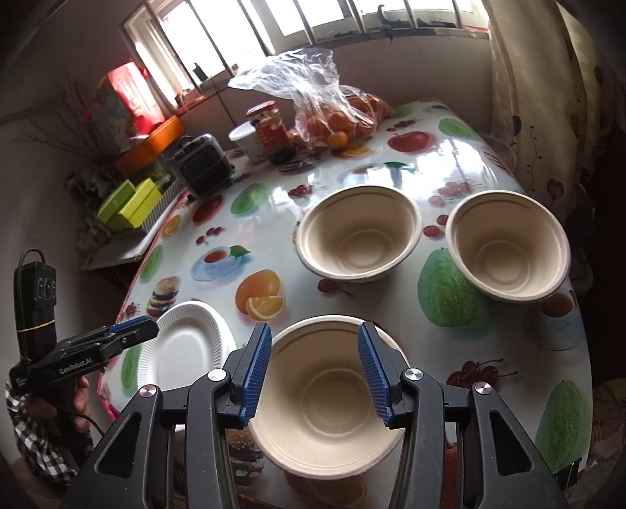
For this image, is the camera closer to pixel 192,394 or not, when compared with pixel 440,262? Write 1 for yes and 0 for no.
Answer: 1
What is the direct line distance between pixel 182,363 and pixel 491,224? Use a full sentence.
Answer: A straight line from pixel 182,363 to pixel 491,224 would be 40.3 centimetres long.
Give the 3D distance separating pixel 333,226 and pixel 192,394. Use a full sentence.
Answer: A string stretched from pixel 333,226 to pixel 192,394 would measure 24.7 centimetres.
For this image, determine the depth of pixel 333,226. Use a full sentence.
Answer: Seen from the camera, pixel 333,226 lies at a depth of 28.4 centimetres.
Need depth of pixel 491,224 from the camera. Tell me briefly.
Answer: Pixel 491,224 has a depth from the camera of 20.3 centimetres.
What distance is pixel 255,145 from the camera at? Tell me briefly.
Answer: Measured from the camera, pixel 255,145 is 49.3 centimetres away.
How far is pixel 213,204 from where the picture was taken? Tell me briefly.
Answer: Pixel 213,204 lies at roughly 48.8 centimetres from the camera.
